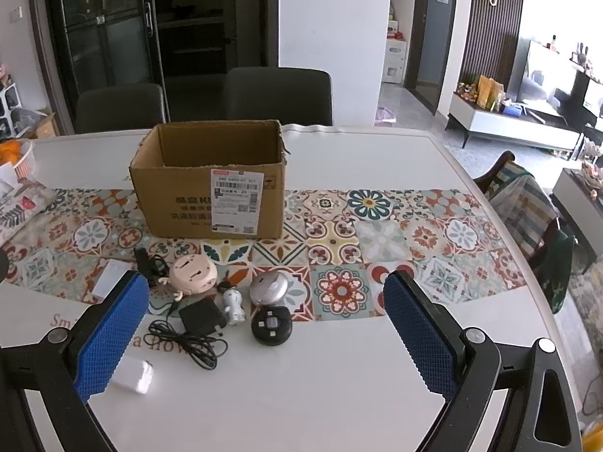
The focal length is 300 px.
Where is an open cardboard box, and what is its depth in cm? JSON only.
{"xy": [213, 181], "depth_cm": 42.1}
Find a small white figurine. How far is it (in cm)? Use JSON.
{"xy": [234, 305], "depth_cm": 38.1}
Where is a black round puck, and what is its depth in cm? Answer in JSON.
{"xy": [271, 326], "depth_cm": 35.2}
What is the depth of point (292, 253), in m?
0.48
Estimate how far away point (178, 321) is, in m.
0.38
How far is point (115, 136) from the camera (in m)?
0.83
